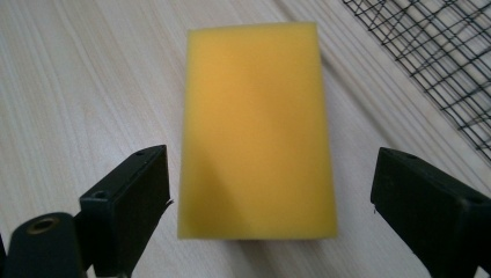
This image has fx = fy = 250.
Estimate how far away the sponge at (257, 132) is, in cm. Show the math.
Physical span ≈ 10.9 cm
Edge pixels: (257, 24), (257, 239)
Apparent span = 239 − 24 = 215 px
Distance from the camera = focal length × physical span ÷ apparent span = 250 × 10.9 ÷ 215 = 12.7 cm
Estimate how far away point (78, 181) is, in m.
0.151
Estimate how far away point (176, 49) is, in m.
0.170
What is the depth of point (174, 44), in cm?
17.1
